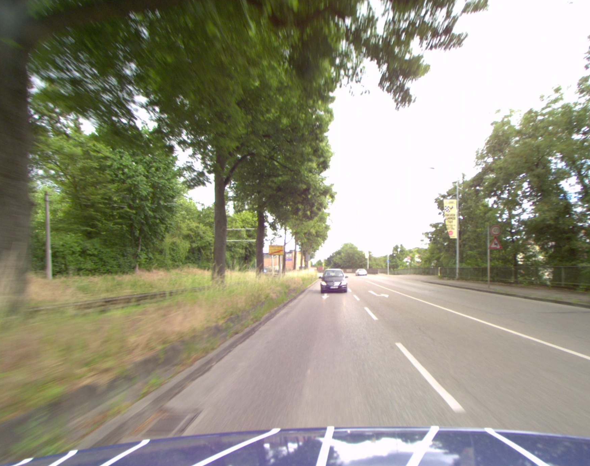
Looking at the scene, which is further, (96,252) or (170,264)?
(170,264)

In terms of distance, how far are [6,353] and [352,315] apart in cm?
876

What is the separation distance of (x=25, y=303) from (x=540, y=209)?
18.2m

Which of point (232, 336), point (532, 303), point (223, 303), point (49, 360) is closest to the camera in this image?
point (49, 360)

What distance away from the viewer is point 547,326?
7006mm

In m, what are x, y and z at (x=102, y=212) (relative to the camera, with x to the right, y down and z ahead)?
(-16.05, -1.49, 28.93)

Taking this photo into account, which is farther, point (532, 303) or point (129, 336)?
point (532, 303)

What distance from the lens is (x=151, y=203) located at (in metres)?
28.5

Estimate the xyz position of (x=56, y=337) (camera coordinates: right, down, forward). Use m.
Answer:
(-2.77, 1.25, 3.86)

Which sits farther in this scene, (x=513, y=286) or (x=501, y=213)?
(x=513, y=286)

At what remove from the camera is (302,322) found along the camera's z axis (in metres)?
9.54

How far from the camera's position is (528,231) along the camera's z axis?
16.3m

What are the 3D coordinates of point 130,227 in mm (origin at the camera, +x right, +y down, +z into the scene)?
(-13776, -302, 28679)

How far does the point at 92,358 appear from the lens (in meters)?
3.90

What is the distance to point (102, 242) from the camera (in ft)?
83.0

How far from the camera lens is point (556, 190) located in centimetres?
1504

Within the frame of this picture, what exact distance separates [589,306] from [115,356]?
1313cm

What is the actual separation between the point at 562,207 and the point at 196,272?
3718 cm

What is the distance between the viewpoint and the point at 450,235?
29.1m

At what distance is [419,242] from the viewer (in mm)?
56579

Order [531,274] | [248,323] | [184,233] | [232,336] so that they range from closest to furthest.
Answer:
[232,336] < [248,323] < [531,274] < [184,233]

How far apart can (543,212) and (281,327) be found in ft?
44.8

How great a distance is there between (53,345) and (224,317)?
152 inches
